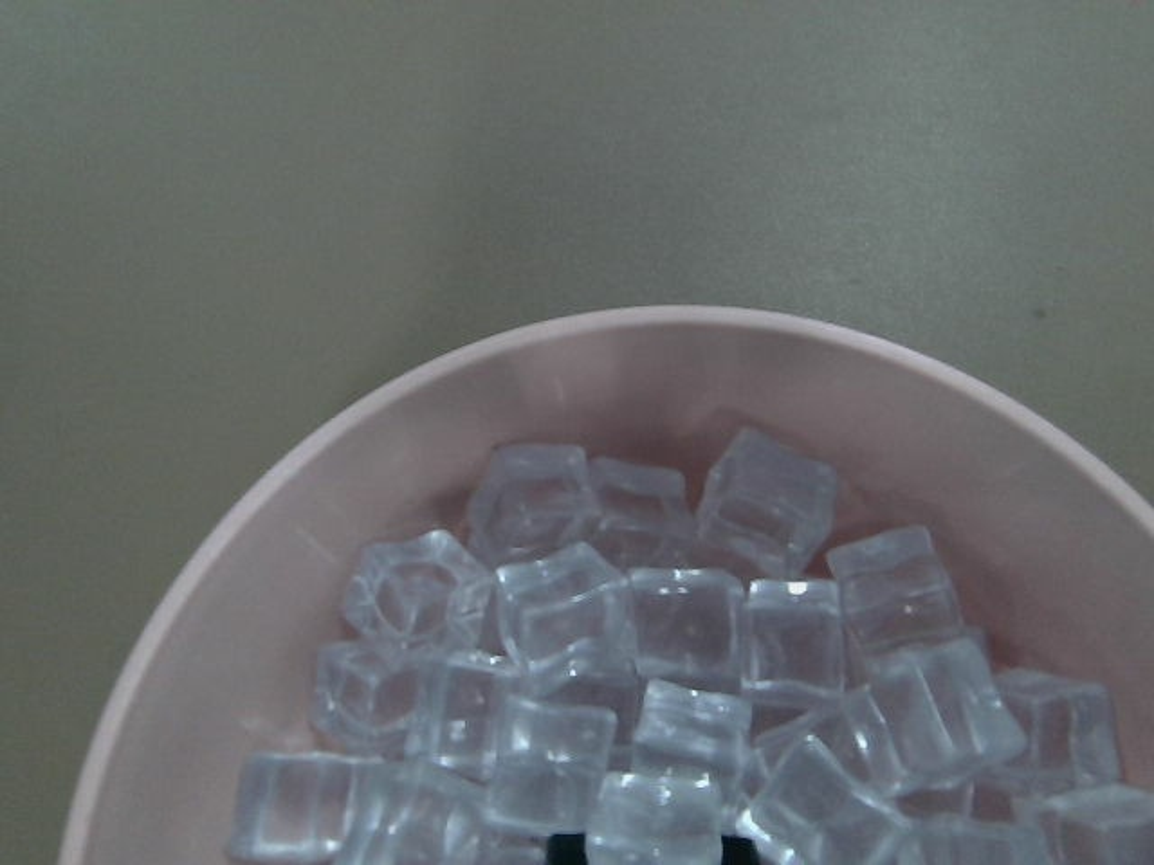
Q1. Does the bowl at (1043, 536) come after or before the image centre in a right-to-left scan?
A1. before

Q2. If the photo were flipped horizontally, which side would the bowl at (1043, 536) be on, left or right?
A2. left

